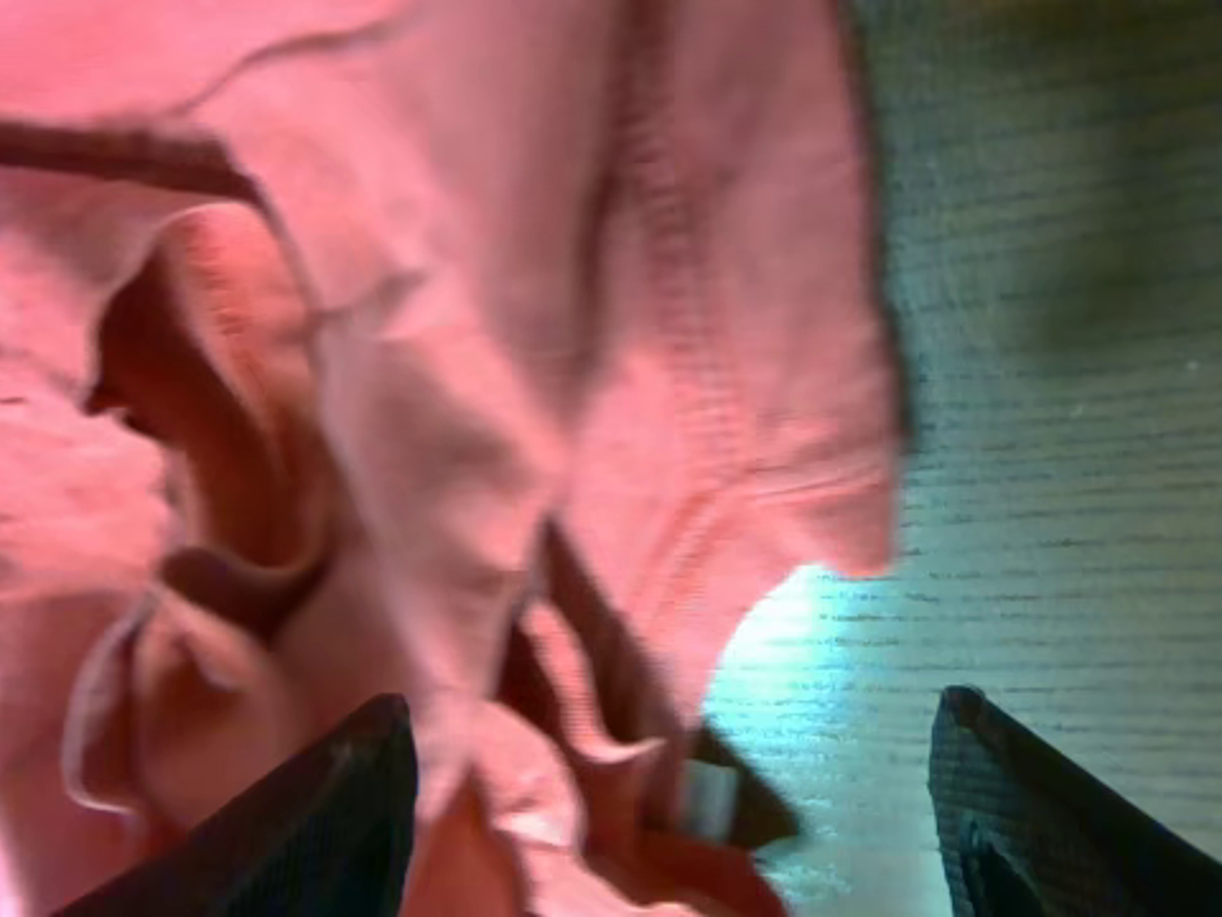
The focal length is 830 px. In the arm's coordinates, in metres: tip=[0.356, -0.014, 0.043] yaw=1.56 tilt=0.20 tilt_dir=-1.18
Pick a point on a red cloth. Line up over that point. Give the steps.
Red cloth: pixel (378, 373)
Spot straight below the gripper: (723, 525)
Offset right in the picture ≈ -0.055 m
Offset up in the picture ≈ 0.024 m
Picture right, in the arm's axes = (cos(yaw), sin(yaw)) = (cos(1.56), sin(1.56)) = (0.011, 1.000)
Picture up, in the arm's axes = (-sin(yaw), cos(yaw)) = (-1.000, 0.011)
Move = offset right · picture right + offset up · picture up = -0.055 · (0.011, 1.000) + 0.024 · (-1.000, 0.011) = (-0.025, -0.055) m
Target = tip + move = (0.356, -0.014) + (-0.025, -0.055) = (0.331, -0.069) m
Length of the move = √((-0.025)² + (-0.055)²) = 0.060 m
Already lined up (within 0.02 m)? 0.060 ≥ 0.02, so no
